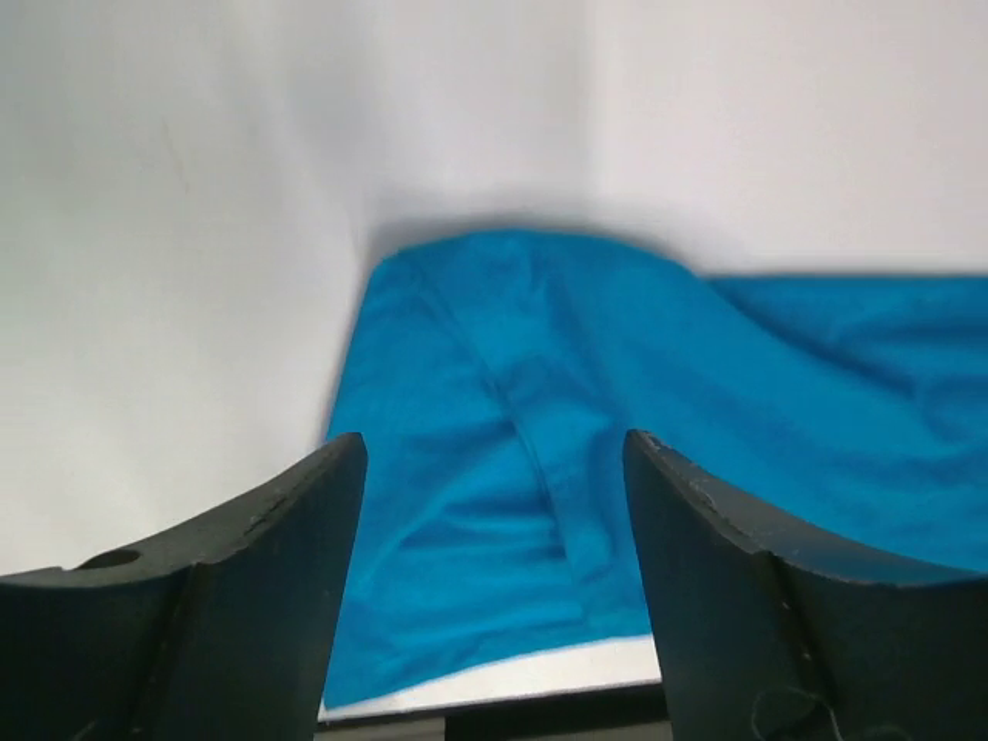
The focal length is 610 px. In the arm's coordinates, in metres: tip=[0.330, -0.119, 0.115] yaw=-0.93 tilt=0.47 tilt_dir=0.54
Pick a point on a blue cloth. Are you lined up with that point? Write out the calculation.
Blue cloth: pixel (510, 355)
Spot straight below the gripper: (482, 314)
Error right in the image ~ 0.012 m
Error up in the image ~ -0.019 m
Image right, in the arm's axes = (cos(yaw), sin(yaw)) = (cos(-0.93), sin(-0.93)) = (0.598, -0.802)
Image up, in the arm's axes = (-sin(yaw), cos(yaw)) = (0.802, 0.598)
Move = error right * image right + error up * image up = 0.012 * (0.598, -0.802) + (-0.019) * (0.802, 0.598) = (-0.008, -0.021) m
New position = tip + move = (0.330, -0.119) + (-0.008, -0.021) = (0.322, -0.140) m
Length of the move = sqrt((-0.008)**2 + (-0.021)**2) = 0.022 m
Lined up (within 0.02 m)? 0.022 >= 0.02, so no
